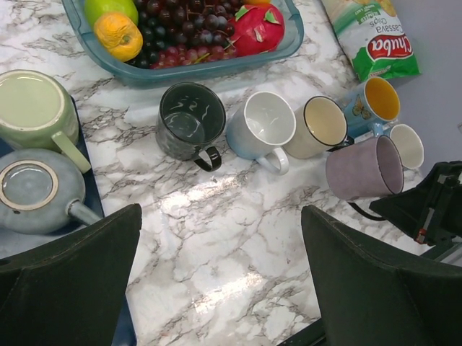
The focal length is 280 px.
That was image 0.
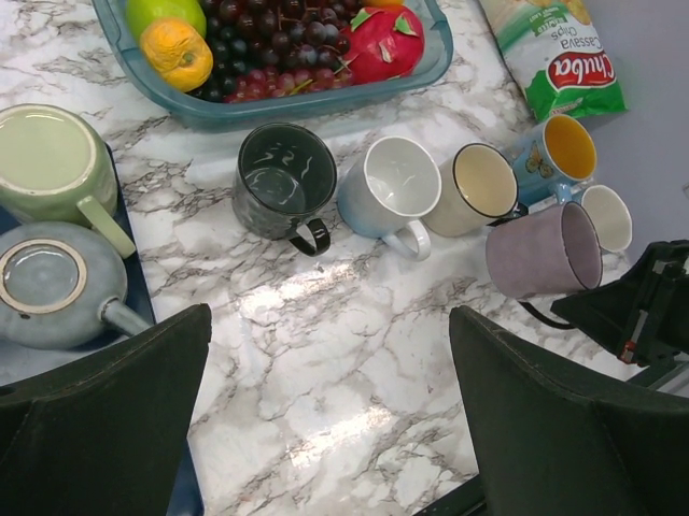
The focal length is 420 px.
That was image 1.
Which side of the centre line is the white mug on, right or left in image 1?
right

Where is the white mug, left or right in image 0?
right

